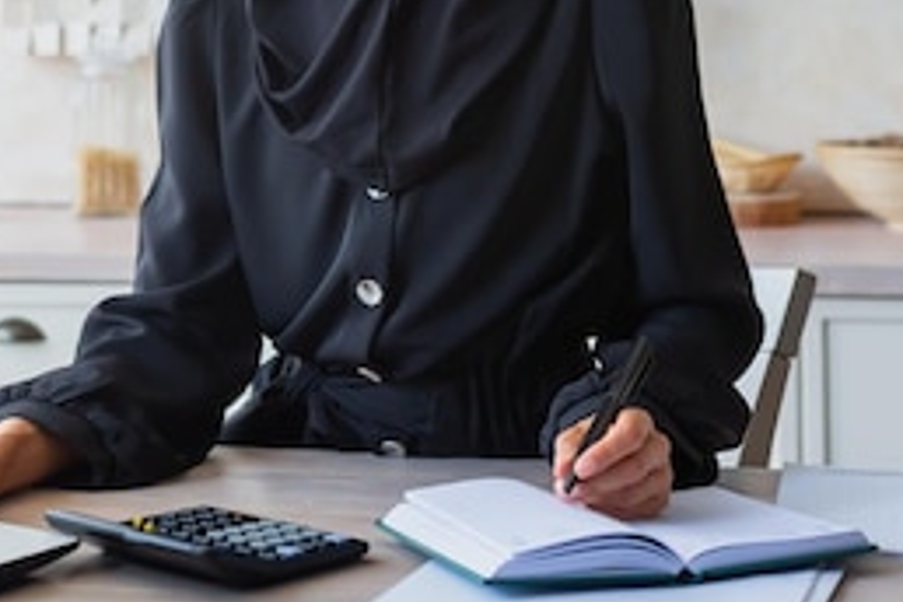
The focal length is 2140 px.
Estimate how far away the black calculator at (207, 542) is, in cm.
121.2
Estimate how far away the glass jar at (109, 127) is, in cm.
343.6
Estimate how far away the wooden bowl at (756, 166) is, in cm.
305.9
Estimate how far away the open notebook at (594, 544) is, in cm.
119.0
